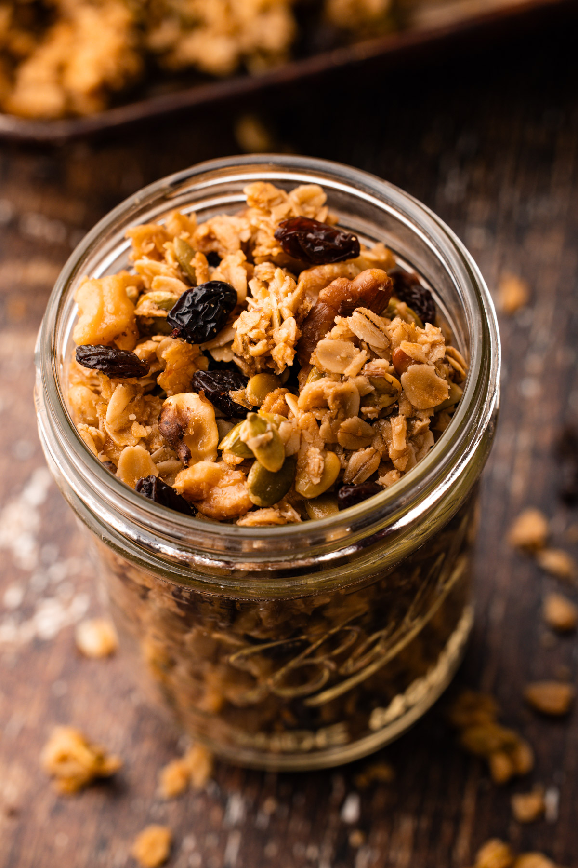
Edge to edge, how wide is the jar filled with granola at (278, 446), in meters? Side to side, the width of the jar filled with granola at (278, 446) is about 0.085 m.
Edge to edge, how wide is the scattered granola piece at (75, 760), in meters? Side to side, the width of the scattered granola piece at (75, 760) is about 0.015 m.
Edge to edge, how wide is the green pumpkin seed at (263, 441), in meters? Side to side, the width of the green pumpkin seed at (263, 441) is about 0.006 m.
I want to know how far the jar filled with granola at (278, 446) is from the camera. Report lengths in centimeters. The distance from the camera to the jar filled with granola at (278, 446) is 22.4 cm.
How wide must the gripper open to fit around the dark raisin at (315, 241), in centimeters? For the dark raisin at (315, 241), the width is 0.8 cm.
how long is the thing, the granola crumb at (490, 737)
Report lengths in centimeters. The estimate for the length of the granola crumb at (490, 737) is 2.5 cm.
